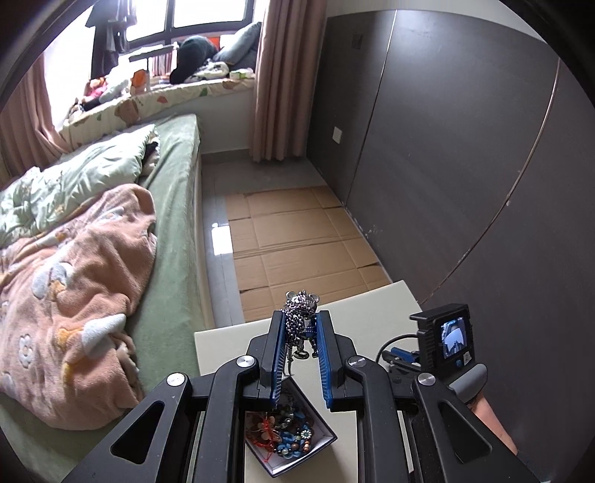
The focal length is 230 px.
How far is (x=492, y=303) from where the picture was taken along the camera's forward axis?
516 millimetres

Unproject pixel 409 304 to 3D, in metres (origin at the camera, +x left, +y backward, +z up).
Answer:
(-0.227, -0.428, -0.096)

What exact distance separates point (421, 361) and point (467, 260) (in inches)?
22.29

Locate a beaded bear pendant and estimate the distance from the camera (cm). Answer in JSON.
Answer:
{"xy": [301, 312], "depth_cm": 12.4}

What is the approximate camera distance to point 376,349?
368 mm

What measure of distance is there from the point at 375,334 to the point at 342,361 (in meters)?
0.345

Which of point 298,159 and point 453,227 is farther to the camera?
point 298,159

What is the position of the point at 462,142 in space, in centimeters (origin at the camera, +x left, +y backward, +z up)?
(-51.3, -51.7, 36.4)

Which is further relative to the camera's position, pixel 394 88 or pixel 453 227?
pixel 394 88

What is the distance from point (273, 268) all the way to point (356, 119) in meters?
0.869

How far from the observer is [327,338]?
9.3 cm

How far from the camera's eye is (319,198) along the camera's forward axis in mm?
1371

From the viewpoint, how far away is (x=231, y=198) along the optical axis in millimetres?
1289

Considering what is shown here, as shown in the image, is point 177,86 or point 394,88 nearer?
point 394,88

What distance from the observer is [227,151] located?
149.0 cm

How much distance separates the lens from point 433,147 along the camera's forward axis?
2.095 feet

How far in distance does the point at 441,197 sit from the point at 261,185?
1.069m

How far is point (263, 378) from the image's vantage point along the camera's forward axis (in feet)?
0.233

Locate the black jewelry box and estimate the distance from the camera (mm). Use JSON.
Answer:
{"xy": [293, 438], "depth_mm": 241}
